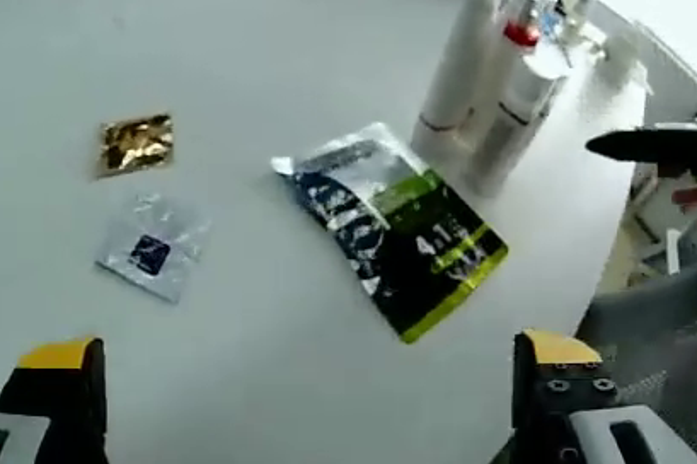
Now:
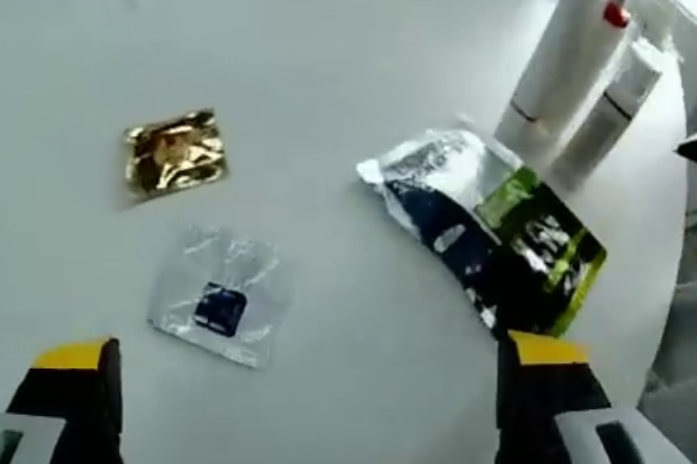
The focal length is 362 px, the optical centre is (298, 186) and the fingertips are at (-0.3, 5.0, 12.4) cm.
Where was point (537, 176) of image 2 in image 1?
[441, 178]
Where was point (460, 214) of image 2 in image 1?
[356, 202]
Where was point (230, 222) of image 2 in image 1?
[169, 195]
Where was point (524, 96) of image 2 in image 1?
[428, 107]
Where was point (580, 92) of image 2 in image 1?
[485, 104]
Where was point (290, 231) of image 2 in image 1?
[215, 206]
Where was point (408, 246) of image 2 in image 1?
[310, 227]
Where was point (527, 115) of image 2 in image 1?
[431, 125]
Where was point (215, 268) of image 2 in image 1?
[152, 225]
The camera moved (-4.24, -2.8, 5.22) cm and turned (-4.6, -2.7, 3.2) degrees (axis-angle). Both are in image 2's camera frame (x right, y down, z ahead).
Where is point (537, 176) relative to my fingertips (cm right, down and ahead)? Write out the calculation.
In image 1: (441, 178)
Lens distortion: too large to triangulate
Depth by eye ≈ 21.8 cm
Right of the camera ≈ 17.1 cm
Down from the camera ≈ -0.7 cm
Offset = (right, down, depth) − fingertips = (17.1, -0.7, 21.8) − (-0.3, 5.0, 12.4) = (17.4, -5.7, 9.4) cm
Would the fingertips close on that exact spot? no
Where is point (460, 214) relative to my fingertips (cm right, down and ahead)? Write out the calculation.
In image 1: (356, 202)
Lens distortion: too large to triangulate
Depth by eye ≈ 19.7 cm
Right of the camera ≈ 9.5 cm
Down from the camera ≈ 1.6 cm
Offset = (right, down, depth) − fingertips = (9.5, 1.6, 19.7) − (-0.3, 5.0, 12.4) = (9.8, -3.4, 7.3) cm
Would the fingertips close on that exact spot? no
